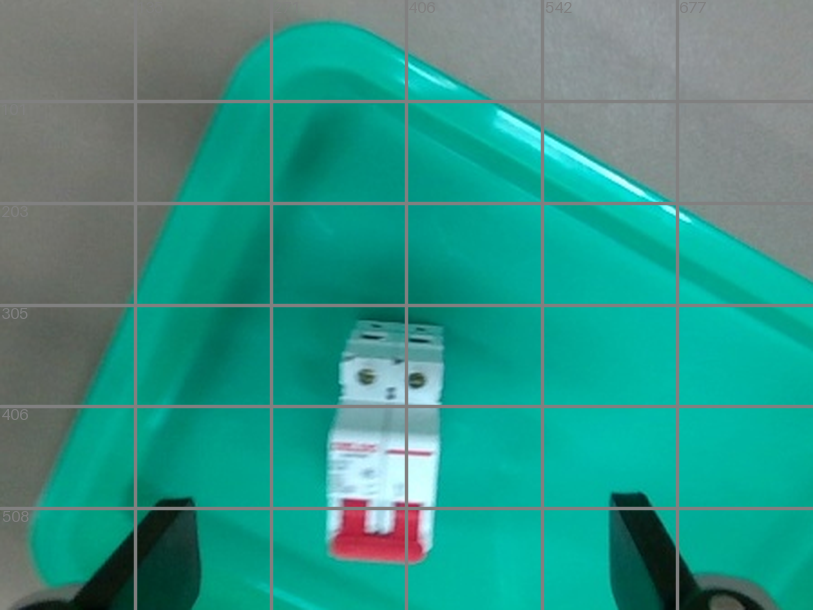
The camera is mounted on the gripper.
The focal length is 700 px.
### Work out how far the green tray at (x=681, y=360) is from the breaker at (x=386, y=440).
around 13.2 cm

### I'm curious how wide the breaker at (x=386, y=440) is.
around 3.6 cm

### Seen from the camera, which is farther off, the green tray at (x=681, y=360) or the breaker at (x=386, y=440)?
the green tray

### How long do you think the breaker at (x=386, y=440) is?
around 8.8 cm

